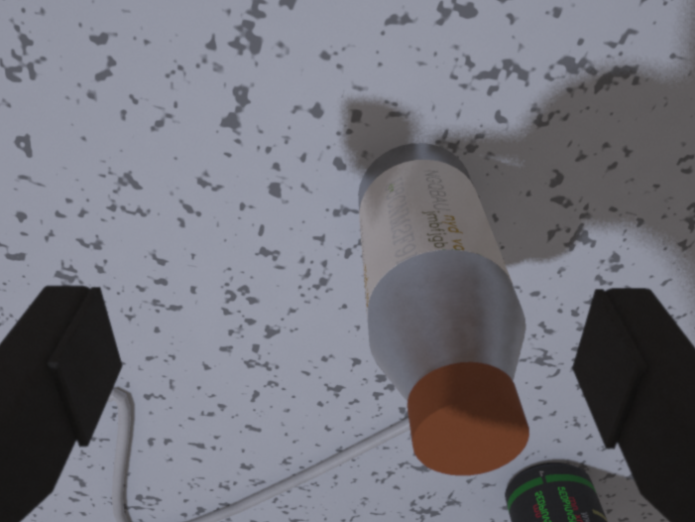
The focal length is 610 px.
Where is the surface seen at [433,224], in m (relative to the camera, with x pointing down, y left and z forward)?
(-0.012, -0.028, 0.196)

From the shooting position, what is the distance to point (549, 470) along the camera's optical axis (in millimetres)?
360

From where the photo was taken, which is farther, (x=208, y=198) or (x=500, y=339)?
(x=208, y=198)

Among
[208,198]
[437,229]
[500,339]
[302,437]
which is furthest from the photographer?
[302,437]

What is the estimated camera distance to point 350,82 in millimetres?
231

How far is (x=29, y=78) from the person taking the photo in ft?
0.746

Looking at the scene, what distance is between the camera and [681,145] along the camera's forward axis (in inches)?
9.82

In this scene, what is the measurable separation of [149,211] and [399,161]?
0.356ft

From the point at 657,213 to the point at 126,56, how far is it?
22.7 centimetres

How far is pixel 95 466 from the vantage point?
1.184 ft

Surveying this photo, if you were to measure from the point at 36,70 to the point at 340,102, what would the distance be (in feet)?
0.368

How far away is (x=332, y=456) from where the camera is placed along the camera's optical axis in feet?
1.182

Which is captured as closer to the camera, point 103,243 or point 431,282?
point 431,282

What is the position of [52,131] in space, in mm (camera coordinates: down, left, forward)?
(-50, 115, 240)

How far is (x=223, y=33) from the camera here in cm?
22.0

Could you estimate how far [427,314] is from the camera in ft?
0.558

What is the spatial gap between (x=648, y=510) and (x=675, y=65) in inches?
11.85

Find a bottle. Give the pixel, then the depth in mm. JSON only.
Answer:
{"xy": [441, 310], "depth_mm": 169}
